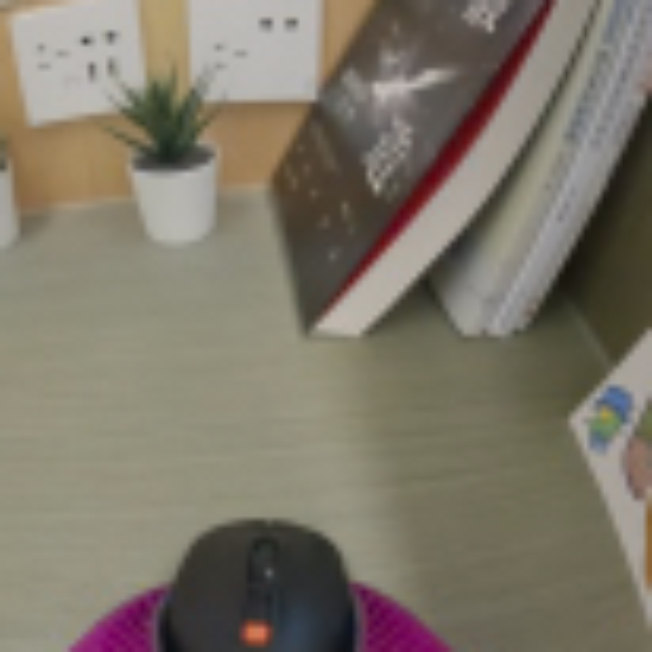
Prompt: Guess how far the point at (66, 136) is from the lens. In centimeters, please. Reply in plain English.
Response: The range from the camera to the point at (66, 136) is 35.9 centimeters.

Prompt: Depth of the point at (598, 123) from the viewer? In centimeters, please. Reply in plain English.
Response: The point at (598, 123) is at a depth of 22.9 centimeters.

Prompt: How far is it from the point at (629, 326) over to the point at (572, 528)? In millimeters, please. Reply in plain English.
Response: A string stretched from the point at (629, 326) to the point at (572, 528) would measure 130 millimeters.

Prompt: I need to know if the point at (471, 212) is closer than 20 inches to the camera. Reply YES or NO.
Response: YES

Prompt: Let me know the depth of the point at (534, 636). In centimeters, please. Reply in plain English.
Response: The point at (534, 636) appears at a camera distance of 18.4 centimeters.

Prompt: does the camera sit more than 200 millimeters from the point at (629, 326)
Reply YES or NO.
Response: YES

